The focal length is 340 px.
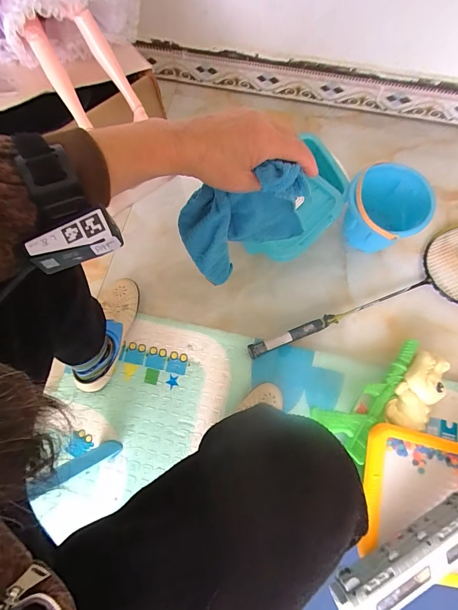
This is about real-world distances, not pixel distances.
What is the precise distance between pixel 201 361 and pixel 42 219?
0.483m

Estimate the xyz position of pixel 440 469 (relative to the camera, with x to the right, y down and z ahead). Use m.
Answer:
(0.356, 0.277, 0.578)

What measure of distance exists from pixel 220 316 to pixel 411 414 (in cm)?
40.4

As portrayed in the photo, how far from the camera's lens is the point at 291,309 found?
0.756 meters

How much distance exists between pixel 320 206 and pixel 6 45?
1.897ft

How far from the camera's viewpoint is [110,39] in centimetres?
61.4

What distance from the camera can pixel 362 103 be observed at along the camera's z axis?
2.918 feet

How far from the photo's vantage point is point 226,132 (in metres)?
0.290

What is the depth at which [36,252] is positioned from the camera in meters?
0.260

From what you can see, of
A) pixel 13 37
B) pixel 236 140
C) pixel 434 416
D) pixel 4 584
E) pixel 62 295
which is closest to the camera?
pixel 4 584

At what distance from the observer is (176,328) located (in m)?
0.728

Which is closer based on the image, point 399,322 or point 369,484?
point 369,484

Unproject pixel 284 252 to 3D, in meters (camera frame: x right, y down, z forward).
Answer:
(0.105, -0.099, 0.650)

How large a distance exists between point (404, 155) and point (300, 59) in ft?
1.159

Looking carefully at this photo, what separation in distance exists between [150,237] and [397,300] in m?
0.570

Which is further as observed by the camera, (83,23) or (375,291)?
(375,291)

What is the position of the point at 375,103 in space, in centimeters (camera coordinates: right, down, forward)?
(37.6, -51.8, 88.3)

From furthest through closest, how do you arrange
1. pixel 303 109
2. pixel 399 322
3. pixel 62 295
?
pixel 303 109 → pixel 399 322 → pixel 62 295

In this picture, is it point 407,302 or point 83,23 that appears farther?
point 407,302

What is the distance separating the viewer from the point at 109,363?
64.1 centimetres

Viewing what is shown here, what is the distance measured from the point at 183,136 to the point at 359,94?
797 mm

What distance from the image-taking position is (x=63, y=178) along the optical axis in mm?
261

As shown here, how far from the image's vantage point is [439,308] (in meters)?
0.739
